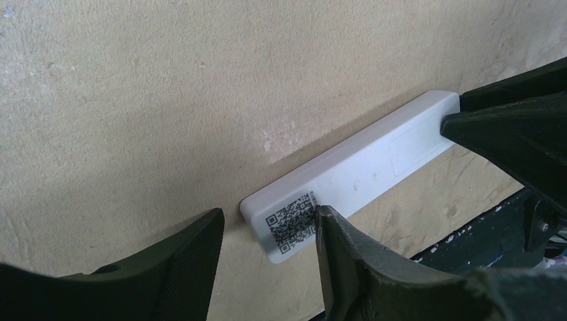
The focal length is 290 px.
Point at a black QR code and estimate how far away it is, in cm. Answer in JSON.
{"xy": [290, 222], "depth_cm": 14.6}
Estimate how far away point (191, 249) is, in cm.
9.4
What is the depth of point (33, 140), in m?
0.107
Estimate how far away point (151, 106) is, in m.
0.122
